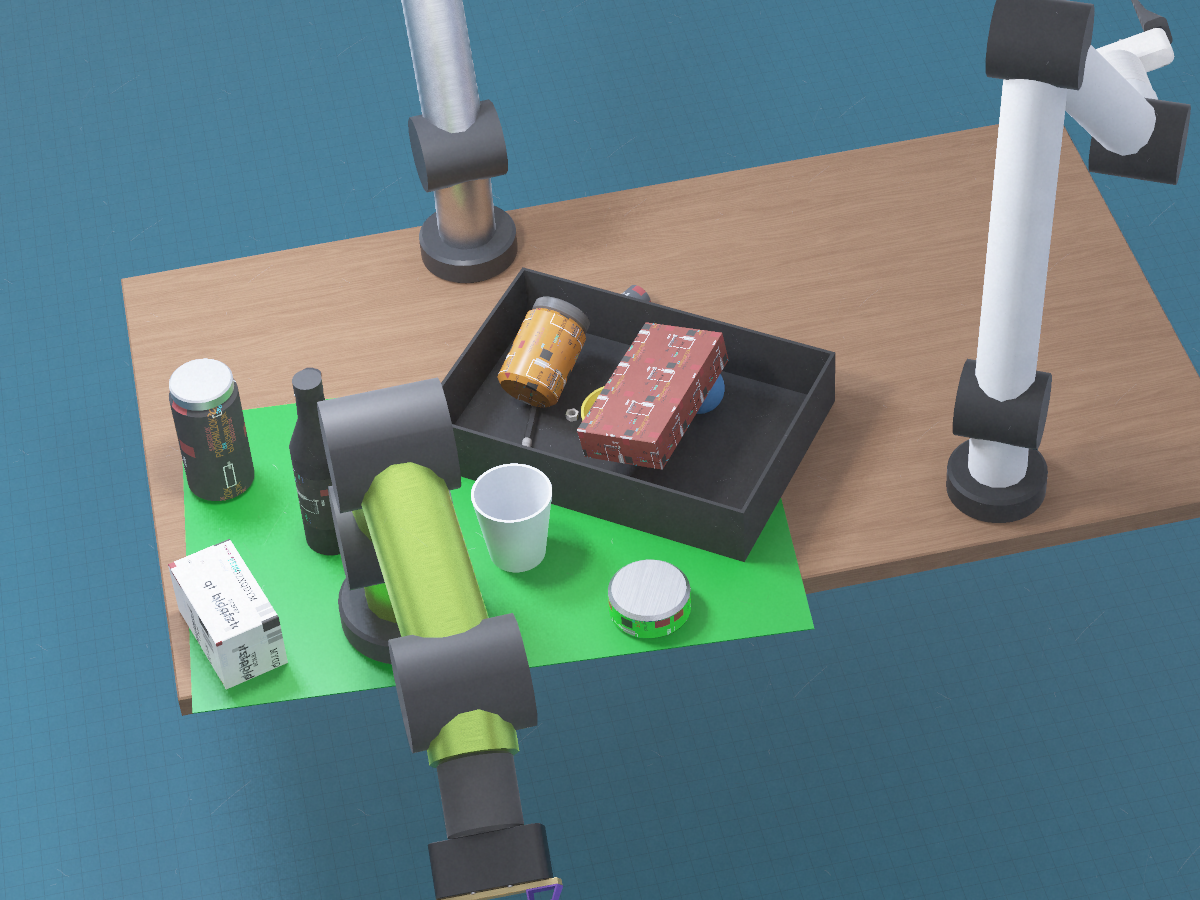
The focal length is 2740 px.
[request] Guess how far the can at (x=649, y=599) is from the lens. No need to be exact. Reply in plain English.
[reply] Roughly 2.8 m.
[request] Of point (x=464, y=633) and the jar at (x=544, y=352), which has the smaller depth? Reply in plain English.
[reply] Point (x=464, y=633).
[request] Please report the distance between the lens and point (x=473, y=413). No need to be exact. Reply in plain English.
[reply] About 3.1 m.
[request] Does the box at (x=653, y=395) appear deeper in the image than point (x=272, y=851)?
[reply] no
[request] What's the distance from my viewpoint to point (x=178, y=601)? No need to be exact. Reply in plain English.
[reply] Close to 2.9 m.
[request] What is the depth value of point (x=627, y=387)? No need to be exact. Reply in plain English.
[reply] Close to 2.9 m.
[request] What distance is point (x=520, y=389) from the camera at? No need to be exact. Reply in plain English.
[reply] 3.0 m from the camera.
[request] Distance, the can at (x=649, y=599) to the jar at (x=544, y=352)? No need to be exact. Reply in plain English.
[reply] approx 0.3 m
